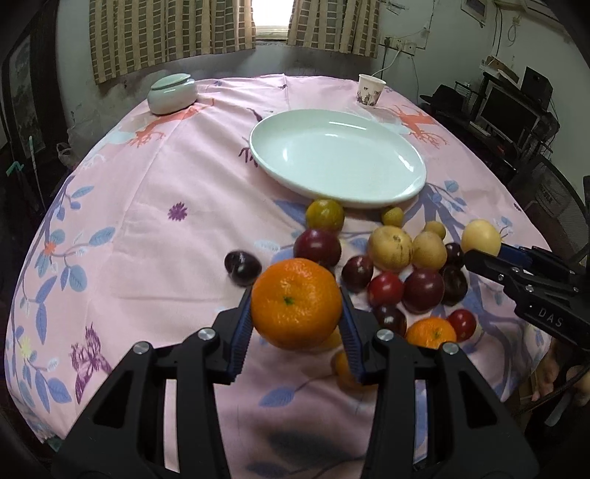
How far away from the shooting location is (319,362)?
14.9cm

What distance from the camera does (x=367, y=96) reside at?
1.569 ft

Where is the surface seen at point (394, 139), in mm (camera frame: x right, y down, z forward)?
(173, -163, 342)

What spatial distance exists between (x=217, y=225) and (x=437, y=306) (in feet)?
0.786

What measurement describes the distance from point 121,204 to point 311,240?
0.838 feet

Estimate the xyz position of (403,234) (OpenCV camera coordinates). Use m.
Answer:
(0.104, 0.001, 0.200)

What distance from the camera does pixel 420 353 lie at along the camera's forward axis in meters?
0.069

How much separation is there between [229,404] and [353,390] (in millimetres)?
87

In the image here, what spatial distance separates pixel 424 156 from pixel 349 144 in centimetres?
15.8

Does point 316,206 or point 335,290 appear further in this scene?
point 316,206

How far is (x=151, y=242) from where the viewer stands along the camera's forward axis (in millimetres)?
208

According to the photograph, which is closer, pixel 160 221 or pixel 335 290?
pixel 335 290

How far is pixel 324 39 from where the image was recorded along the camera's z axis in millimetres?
767

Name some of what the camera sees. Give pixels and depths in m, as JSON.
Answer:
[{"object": "paper cup", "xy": [370, 91], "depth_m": 0.464}, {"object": "squat pale-green lidded jar", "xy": [172, 94], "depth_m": 0.410}, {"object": "tablecloth", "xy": [148, 221], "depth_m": 0.226}]

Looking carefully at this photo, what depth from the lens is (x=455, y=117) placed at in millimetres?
887

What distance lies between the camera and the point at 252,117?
1.324 feet

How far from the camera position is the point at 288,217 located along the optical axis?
0.787 feet

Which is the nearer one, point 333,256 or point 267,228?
point 333,256
